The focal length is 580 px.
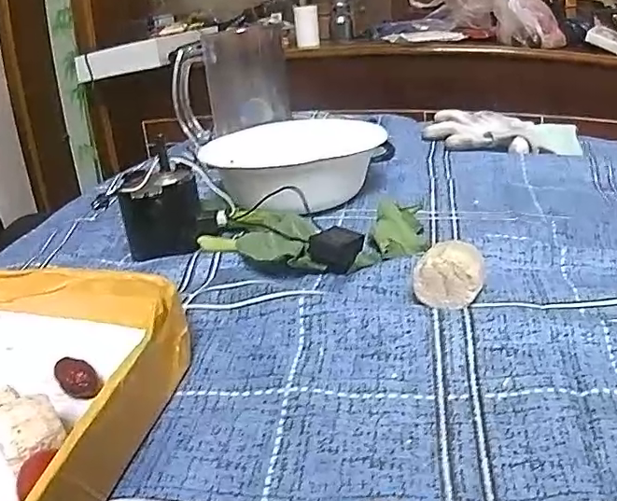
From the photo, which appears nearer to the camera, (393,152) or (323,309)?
(323,309)

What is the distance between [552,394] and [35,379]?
261 millimetres

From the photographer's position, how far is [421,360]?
0.27 m

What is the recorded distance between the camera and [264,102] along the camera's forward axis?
0.55m

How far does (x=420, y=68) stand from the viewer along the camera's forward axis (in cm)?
91.9

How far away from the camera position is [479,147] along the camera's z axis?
587 mm

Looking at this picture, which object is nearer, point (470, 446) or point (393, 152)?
point (470, 446)

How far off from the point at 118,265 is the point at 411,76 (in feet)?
2.21

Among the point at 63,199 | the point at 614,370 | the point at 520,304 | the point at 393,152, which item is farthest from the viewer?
the point at 63,199

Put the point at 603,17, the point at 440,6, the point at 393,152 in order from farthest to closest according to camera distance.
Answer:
the point at 440,6 → the point at 603,17 → the point at 393,152

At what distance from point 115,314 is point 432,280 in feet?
0.56

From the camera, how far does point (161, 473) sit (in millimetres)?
216

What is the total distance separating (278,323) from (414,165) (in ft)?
0.95

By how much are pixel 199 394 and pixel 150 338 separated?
0.04 meters

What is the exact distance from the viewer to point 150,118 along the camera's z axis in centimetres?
116.0

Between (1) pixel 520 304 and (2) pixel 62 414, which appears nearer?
(2) pixel 62 414

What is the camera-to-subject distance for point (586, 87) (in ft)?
2.82

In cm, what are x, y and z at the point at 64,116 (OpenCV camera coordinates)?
(-63.3, -37.7, 139.4)

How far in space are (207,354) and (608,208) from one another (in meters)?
0.33

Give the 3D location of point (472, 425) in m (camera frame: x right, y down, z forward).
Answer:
(0.068, 0.071, 0.223)

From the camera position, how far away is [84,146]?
1.42 metres

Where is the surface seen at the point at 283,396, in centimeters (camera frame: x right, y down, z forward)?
(-1.2, 6.5, 25.4)

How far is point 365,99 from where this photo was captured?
0.96m
